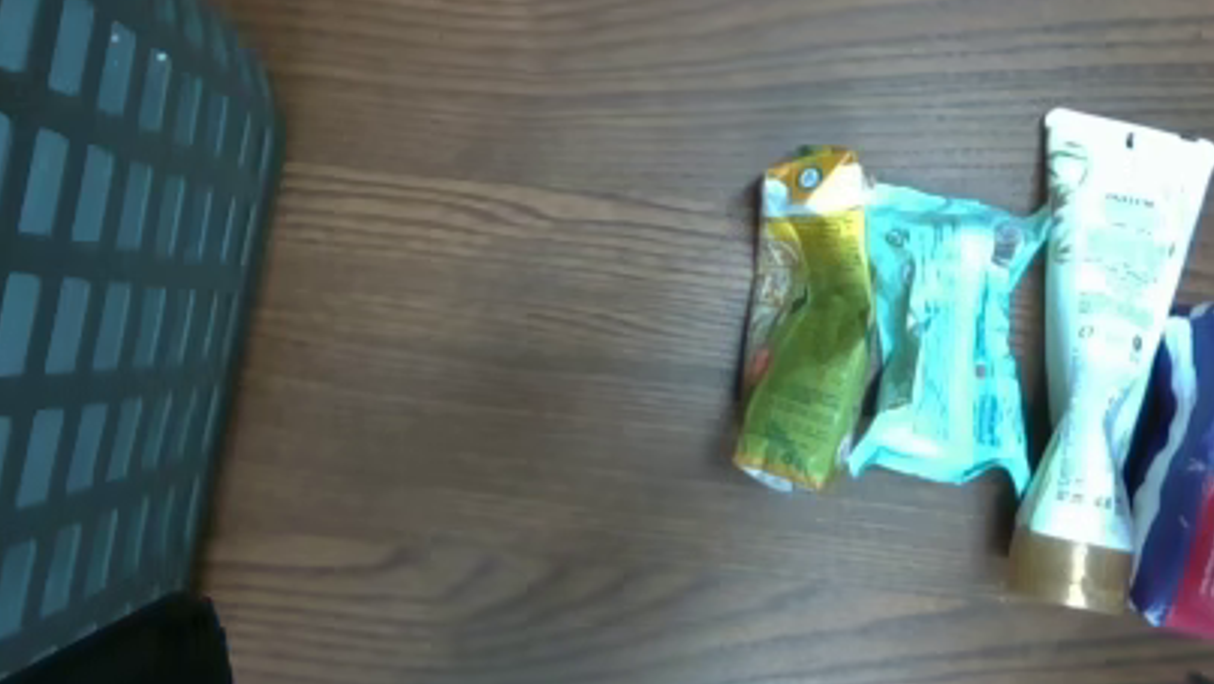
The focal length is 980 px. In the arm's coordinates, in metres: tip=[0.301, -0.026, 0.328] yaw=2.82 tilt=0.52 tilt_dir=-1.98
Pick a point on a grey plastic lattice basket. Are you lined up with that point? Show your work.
Grey plastic lattice basket: pixel (19, 134)
Where the gripper would land: (680, 429)
Gap right in the image ≈ -0.160 m
Gap up in the image ≈ 0.081 m
Image right, in the arm's axes = (cos(yaw), sin(yaw)) = (cos(2.82), sin(2.82)) = (-0.949, 0.316)
Image up, in the arm's axes = (-sin(yaw), cos(yaw)) = (-0.316, -0.949)
Move = gap right * image right + gap up * image up = -0.160 * (-0.949, 0.316) + 0.081 * (-0.316, -0.949) = (0.126, -0.127) m
Goal = tip + move = (0.301, -0.026) + (0.126, -0.127) = (0.427, -0.153) m
Length of the move = sqrt(0.126^2 + (-0.127)^2) = 0.179 m
Lined up (within 0.02 m)? 0.179 >= 0.02, so no
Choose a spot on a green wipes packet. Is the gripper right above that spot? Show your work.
Green wipes packet: pixel (950, 251)
Where the gripper would land: (680, 429)
Gap right in the image ≈ 0.110 m
Gap up in the image ≈ 0.077 m
Image right, in the arm's axes = (cos(yaw), sin(yaw)) = (cos(2.82), sin(2.82)) = (-0.949, 0.316)
Image up, in the arm's axes = (-sin(yaw), cos(yaw)) = (-0.316, -0.949)
Move = gap right * image right + gap up * image up = 0.110 * (-0.949, 0.316) + 0.077 * (-0.316, -0.949) = (-0.129, -0.038) m
Goal = tip + move = (0.301, -0.026) + (-0.129, -0.038) = (0.172, -0.064) m
Length of the move = sqrt((-0.129)^2 + (-0.038)^2) = 0.134 m
Lined up (within 0.02 m)? 0.134 >= 0.02, so no
